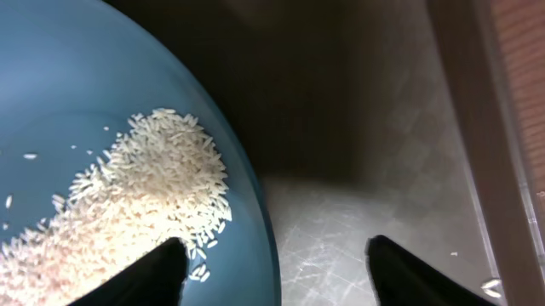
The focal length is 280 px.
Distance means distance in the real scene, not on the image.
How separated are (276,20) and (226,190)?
81 millimetres

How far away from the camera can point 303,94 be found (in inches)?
4.90

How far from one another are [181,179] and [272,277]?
0.226 ft

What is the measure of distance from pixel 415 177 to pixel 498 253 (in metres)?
0.05

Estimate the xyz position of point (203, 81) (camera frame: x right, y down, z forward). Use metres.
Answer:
(-0.033, -0.034, 0.128)

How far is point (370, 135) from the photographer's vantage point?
124 mm

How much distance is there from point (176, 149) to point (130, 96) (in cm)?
3.3

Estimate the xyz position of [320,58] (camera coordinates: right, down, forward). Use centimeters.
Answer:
(2.0, -4.2, 12.2)

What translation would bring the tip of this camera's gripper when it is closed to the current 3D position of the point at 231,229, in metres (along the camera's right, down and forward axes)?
(-0.020, 0.003, 0.037)

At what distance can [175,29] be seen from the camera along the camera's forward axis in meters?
0.13

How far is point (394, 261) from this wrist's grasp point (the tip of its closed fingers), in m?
0.04

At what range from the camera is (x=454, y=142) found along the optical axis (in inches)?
4.74

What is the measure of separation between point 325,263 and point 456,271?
2.36 inches

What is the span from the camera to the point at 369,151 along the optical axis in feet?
0.41

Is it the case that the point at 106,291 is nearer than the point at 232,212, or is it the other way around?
the point at 106,291

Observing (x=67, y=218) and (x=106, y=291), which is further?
(x=67, y=218)

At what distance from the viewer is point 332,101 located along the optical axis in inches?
4.86

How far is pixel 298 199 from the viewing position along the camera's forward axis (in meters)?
0.13

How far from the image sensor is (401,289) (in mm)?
73

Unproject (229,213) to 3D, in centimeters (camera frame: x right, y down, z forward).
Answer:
(-2.1, 2.9, 13.2)

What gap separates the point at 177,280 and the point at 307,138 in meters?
0.08

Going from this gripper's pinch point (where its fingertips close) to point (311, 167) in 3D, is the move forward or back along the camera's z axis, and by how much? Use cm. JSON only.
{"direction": "forward", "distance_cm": 3.3}

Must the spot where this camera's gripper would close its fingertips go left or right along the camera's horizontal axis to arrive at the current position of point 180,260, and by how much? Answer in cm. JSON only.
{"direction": "left", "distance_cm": 3.3}

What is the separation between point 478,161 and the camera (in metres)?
0.12
